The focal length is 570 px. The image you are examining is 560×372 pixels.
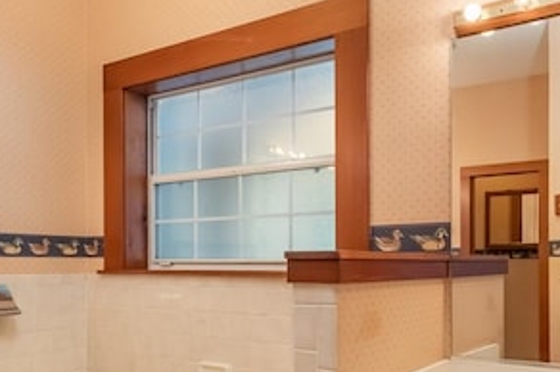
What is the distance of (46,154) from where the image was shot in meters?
2.91

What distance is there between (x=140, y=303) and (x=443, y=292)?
1.50 m

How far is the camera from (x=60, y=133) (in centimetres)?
298

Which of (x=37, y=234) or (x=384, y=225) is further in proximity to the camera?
(x=37, y=234)

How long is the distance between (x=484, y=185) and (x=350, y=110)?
0.60m

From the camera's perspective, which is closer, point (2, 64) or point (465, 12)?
point (465, 12)

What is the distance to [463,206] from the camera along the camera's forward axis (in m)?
1.99

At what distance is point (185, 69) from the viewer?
2731 millimetres

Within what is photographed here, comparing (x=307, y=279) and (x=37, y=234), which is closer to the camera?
(x=307, y=279)

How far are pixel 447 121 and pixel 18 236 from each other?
6.64 ft

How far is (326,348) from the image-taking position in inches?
54.0

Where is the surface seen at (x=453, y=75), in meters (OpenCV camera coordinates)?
(0.61, -0.37, 2.05)

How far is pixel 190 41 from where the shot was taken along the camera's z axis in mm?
2735

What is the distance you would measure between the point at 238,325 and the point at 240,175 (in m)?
0.75

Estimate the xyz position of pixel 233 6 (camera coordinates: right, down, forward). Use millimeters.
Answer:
(-207, -777, 2636)

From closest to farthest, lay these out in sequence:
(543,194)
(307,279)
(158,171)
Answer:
1. (307,279)
2. (543,194)
3. (158,171)

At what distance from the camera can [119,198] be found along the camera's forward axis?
290 cm

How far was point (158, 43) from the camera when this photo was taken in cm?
286

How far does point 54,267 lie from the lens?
2.86 meters

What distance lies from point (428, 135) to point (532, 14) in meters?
0.49

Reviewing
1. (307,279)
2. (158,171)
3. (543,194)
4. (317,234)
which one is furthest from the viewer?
(158,171)

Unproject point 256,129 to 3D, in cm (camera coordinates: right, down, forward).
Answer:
(-11, -26, 279)

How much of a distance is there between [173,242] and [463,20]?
175cm
